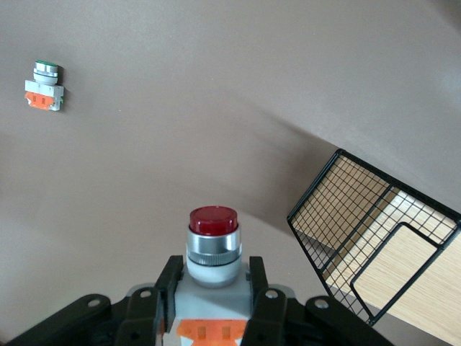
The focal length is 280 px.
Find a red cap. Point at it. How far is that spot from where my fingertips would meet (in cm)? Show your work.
Where the fingertips would meet: at (215, 281), depth ≈ 16.4 cm
Red cap: at (213, 220), depth ≈ 13.1 cm
Forward = object depth − fingertip depth = 13.1 − 16.4 = -3.3 cm
Right of the fingertips ≈ 0.1 cm
Down from the fingertips ≈ -4.2 cm
Total distance = √(forward² + right² + down²) = √((-3.3)² + 0.1² + (-4.2)²) = 5.3 cm
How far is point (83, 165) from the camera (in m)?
0.45
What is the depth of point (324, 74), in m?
0.43
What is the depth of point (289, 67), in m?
0.42
